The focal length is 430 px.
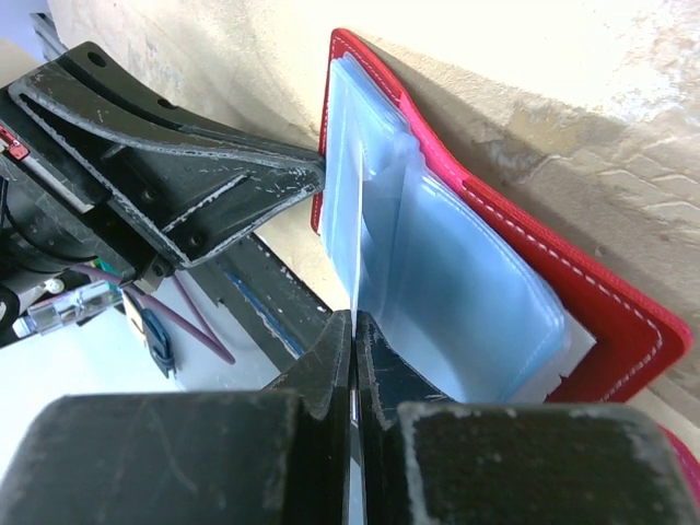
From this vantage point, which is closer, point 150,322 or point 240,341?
point 240,341

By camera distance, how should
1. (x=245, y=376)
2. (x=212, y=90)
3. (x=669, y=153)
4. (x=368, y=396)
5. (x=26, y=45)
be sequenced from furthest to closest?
(x=26, y=45) → (x=245, y=376) → (x=212, y=90) → (x=669, y=153) → (x=368, y=396)

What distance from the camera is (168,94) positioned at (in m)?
0.314

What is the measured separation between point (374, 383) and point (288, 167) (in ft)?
0.431

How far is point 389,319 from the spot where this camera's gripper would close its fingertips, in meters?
0.019

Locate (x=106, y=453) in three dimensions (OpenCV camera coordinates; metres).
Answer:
(-0.018, 0.013, 0.031)

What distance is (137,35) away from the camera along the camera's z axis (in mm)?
313

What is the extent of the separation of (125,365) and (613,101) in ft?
9.488

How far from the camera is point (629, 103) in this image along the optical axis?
0.350ft

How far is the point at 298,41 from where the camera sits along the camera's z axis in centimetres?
18.8

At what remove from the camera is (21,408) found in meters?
2.282

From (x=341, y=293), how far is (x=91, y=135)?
0.464 feet

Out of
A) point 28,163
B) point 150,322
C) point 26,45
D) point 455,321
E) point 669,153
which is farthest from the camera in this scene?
point 150,322

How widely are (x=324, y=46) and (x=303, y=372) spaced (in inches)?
5.65

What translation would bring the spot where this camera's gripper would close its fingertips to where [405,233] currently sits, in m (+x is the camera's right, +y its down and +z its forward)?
(0.017, -0.030, -0.005)

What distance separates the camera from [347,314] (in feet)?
0.457

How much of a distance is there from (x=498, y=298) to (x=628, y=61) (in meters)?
0.066

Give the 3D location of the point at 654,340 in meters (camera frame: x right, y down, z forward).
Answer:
(0.076, 0.018, 0.109)

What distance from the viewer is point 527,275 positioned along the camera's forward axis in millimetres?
111

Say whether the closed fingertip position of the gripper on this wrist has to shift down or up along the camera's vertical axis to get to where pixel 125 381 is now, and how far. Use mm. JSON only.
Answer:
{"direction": "down", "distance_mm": 633}

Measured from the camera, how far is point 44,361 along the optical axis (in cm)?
245.2

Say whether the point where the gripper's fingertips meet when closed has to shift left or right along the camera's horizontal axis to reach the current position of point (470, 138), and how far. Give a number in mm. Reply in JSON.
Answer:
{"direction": "right", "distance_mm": 39}

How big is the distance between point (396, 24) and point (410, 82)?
19 millimetres

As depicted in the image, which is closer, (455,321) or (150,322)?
(455,321)

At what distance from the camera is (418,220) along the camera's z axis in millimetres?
138

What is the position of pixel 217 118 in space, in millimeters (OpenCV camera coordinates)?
(-90, -96, 273)
